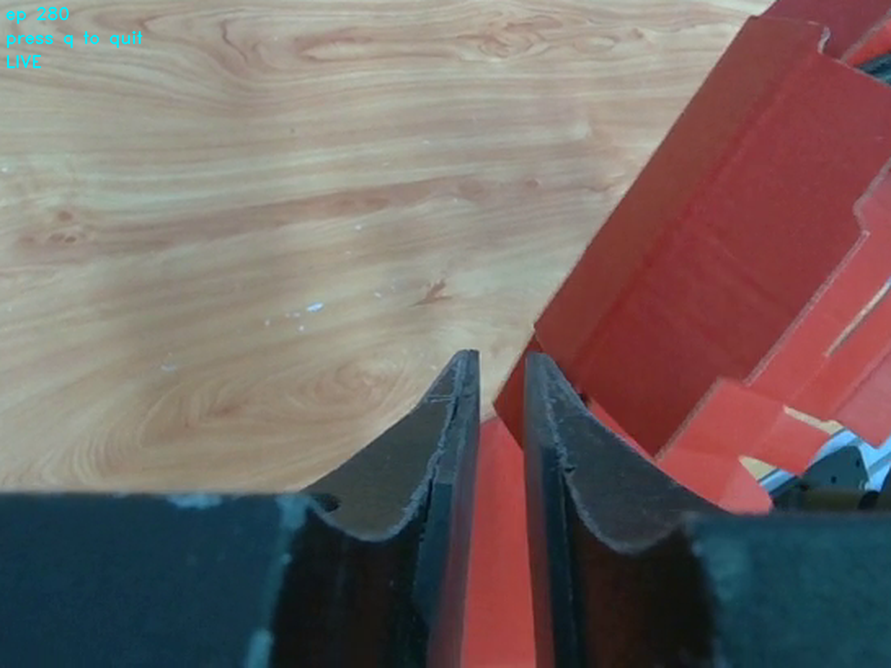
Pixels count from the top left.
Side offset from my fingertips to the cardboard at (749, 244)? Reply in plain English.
I'd say 4.6cm to the right.

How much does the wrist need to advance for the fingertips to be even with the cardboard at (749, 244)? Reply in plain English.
It's 0.6cm.

